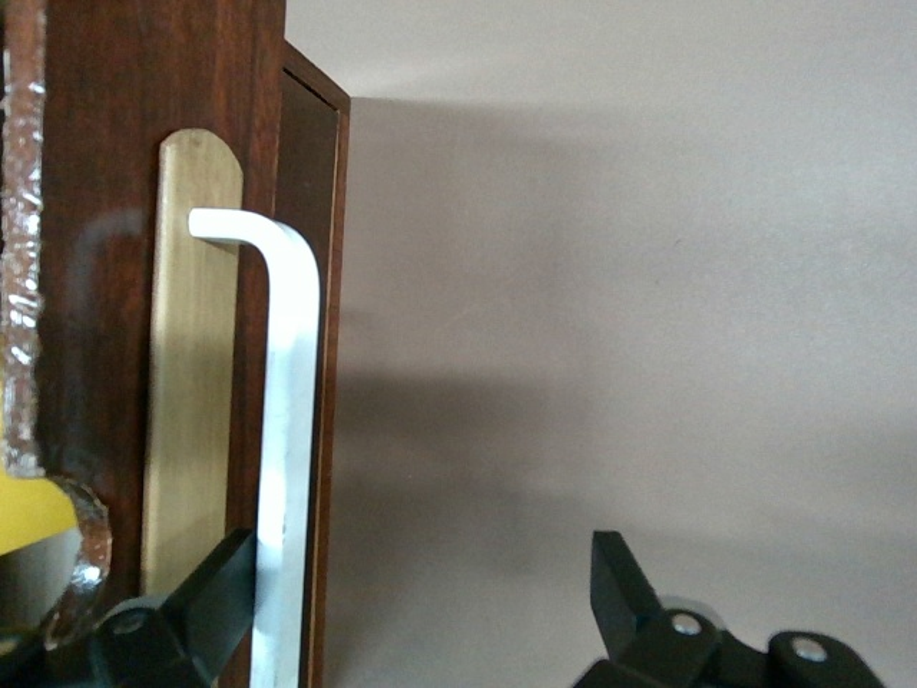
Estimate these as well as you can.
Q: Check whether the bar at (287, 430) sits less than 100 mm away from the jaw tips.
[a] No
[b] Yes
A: b
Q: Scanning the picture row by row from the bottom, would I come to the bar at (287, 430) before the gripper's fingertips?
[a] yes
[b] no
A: b
